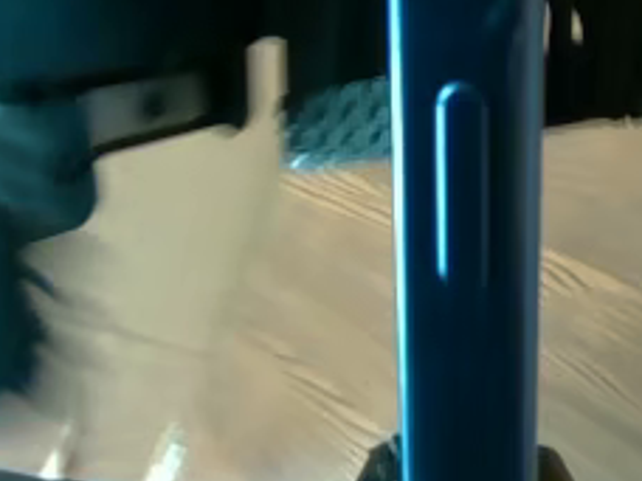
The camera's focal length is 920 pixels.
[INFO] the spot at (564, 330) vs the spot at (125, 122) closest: the spot at (125, 122)
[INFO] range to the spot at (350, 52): 13.6 cm
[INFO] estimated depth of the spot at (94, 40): 13.4 cm
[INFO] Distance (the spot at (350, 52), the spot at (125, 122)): 3.7 cm
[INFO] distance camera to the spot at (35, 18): 12.8 cm
